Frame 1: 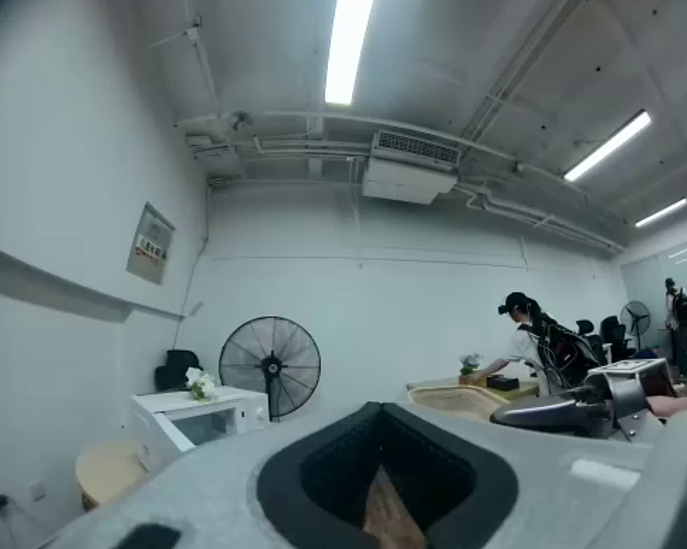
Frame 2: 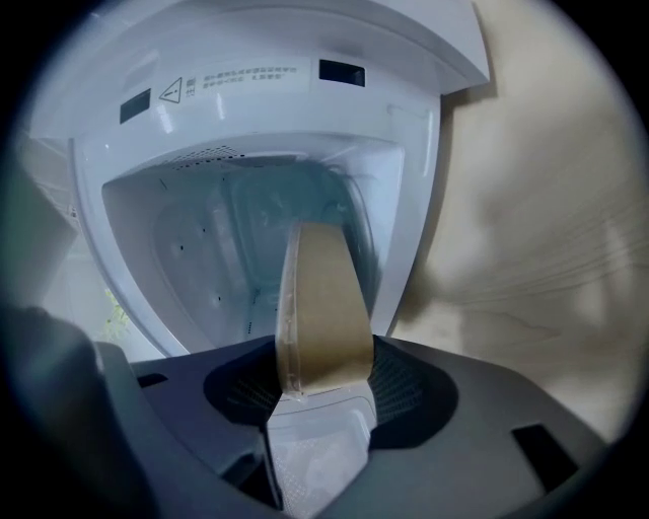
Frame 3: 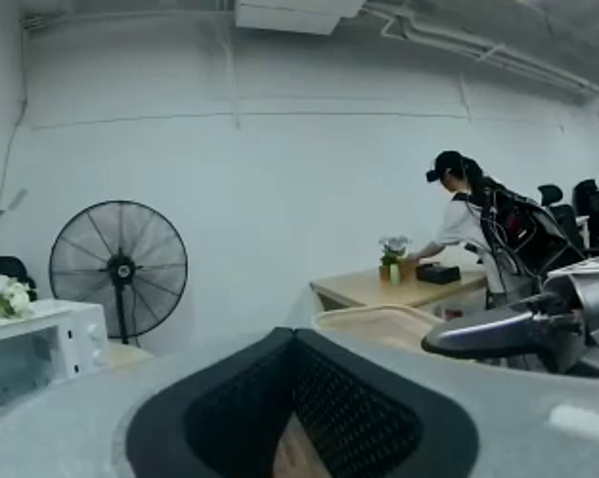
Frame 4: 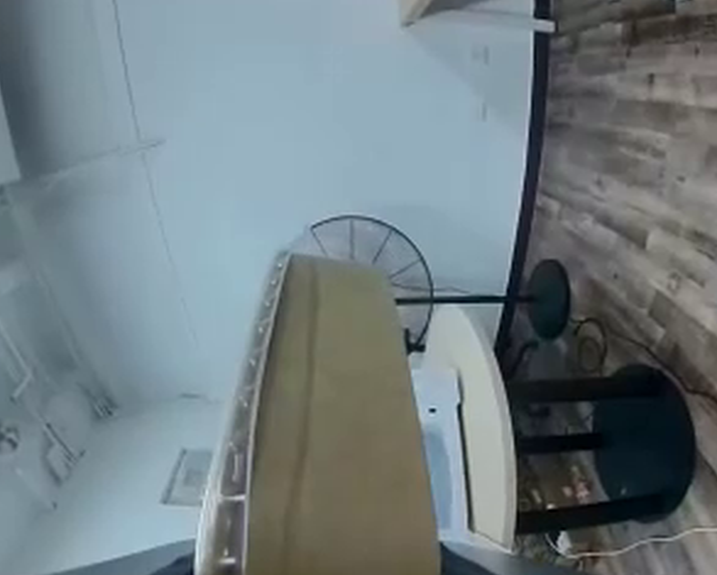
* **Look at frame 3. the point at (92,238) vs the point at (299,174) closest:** point at (92,238)
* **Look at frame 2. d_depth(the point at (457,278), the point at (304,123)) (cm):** 4
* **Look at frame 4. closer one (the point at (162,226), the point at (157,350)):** point at (162,226)
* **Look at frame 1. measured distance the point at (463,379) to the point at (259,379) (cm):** 169
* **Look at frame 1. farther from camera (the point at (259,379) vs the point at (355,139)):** point at (355,139)
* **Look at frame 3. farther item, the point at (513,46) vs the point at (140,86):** point at (513,46)
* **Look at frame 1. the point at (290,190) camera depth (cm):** 258
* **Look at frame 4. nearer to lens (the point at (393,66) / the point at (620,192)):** point at (620,192)
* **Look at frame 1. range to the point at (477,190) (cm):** 221
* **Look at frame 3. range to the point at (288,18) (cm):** 192
